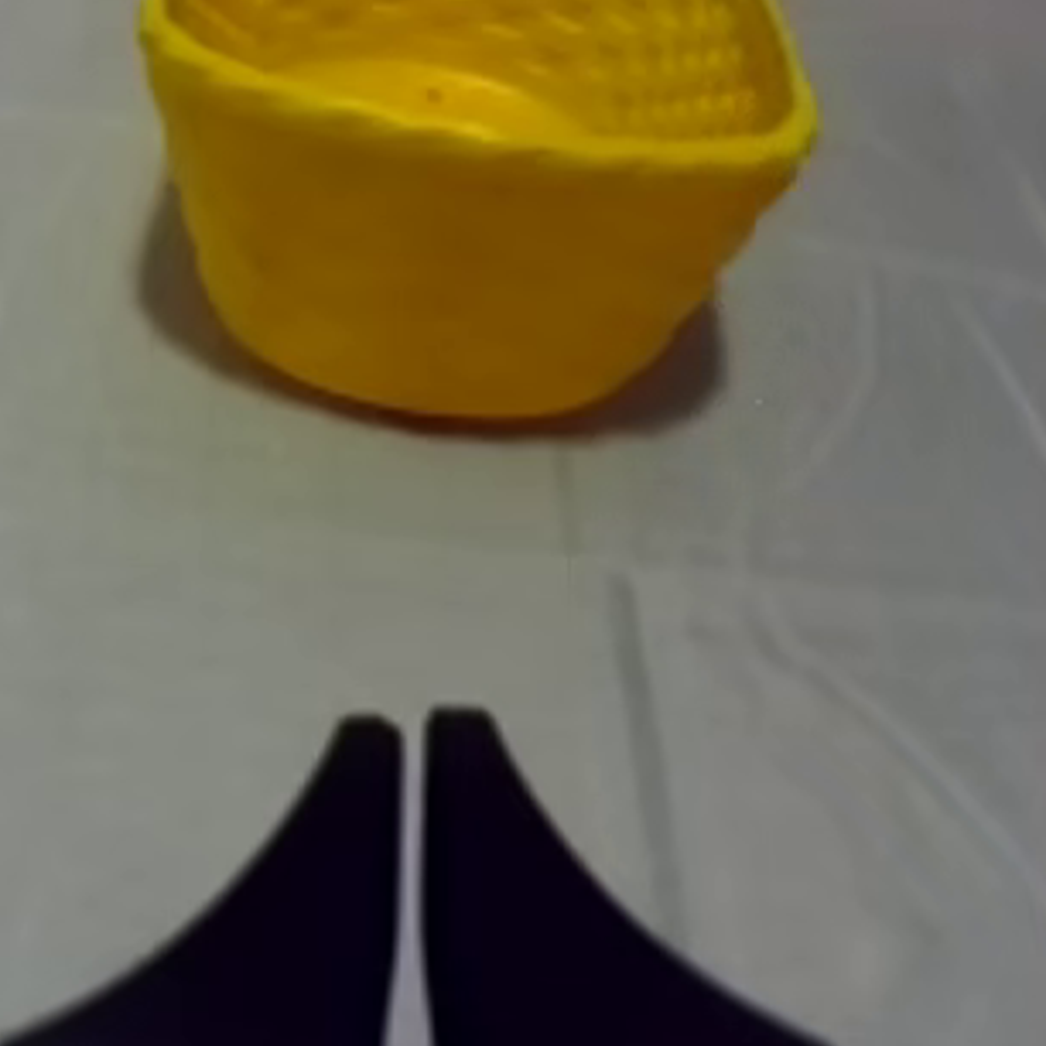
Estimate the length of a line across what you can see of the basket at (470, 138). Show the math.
Actual span: about 16.2 cm
Opposite edges: (165, 141), (811, 141)
Span in pixels = 811 - 165 = 646 px
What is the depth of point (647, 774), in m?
0.313
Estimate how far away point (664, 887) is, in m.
0.293
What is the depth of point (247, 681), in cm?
30.6
